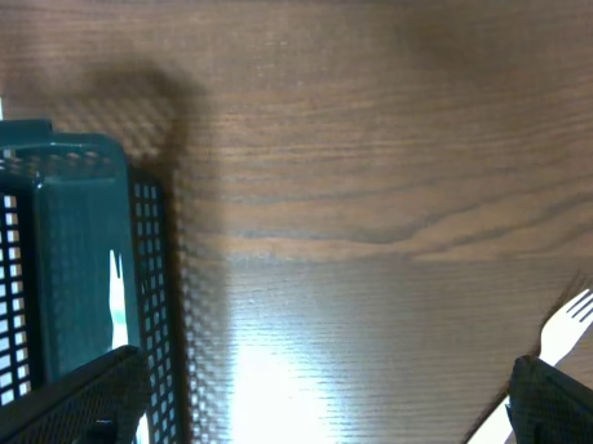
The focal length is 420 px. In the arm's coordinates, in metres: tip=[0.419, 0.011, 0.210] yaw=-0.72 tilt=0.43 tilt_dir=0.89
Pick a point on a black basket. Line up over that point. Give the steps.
Black basket: at (40, 217)
Spot straight below the gripper: (332, 276)
Offset right in the image ≈ -0.222 m
Offset up in the image ≈ 0.044 m
Image right, in the arm's axes = (cos(yaw), sin(yaw)) = (cos(-0.72), sin(-0.72)) = (0.752, -0.659)
Image up, in the arm's axes = (-sin(yaw), cos(yaw)) = (0.659, 0.752)
Move = offset right · image right + offset up · image up = -0.222 · (0.752, -0.659) + 0.044 · (0.659, 0.752) = (-0.138, 0.179) m
New position = tip + move = (0.419, 0.011) + (-0.138, 0.179) = (0.281, 0.190) m
Distance to move = √((-0.138)² + 0.179²) = 0.226 m
Lined up already (within 0.02 m)? 0.226 ≥ 0.02, so no
